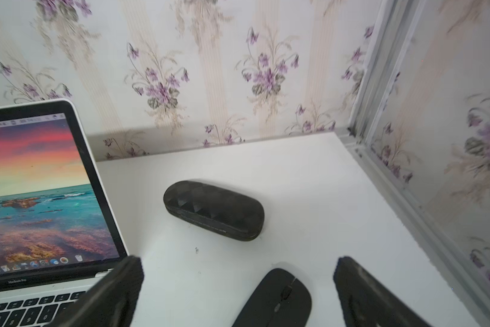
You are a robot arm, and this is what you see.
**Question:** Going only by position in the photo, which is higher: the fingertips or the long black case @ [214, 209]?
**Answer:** The long black case @ [214, 209] is higher in the photo.

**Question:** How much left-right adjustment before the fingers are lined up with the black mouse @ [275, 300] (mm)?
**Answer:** Approximately 42 millimetres to the right.

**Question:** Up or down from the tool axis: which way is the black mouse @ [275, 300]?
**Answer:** The gripper should go down.

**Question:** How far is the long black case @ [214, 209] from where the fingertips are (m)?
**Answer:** Looks like 0.193 metres.

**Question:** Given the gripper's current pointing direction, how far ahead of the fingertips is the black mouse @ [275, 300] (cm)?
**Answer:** Still 6.4 centimetres.

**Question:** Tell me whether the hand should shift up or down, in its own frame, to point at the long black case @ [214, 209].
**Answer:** Move the gripper down.

